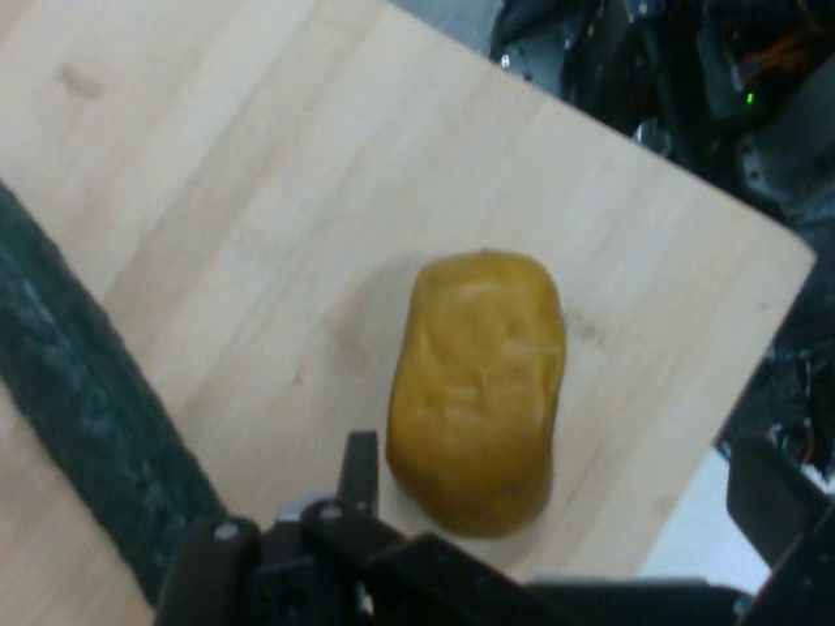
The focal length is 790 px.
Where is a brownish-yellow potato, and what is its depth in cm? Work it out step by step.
Position in the image: (480, 389)
Edges: (458, 533), (492, 252)
Size in the image = sqrt((492 - 458)**2 + (533 - 252)**2) = 283 px
Real size ~ 9.0 cm
Distance = focal length * real size / size in the image = 790 * 9.0 / 283 = 25.1 cm
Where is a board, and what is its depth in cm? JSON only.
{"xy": [262, 197], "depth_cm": 30.0}
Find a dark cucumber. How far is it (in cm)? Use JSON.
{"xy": [91, 432], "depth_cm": 25.1}
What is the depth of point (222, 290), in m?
0.293
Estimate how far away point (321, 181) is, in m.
0.301
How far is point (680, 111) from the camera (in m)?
0.590
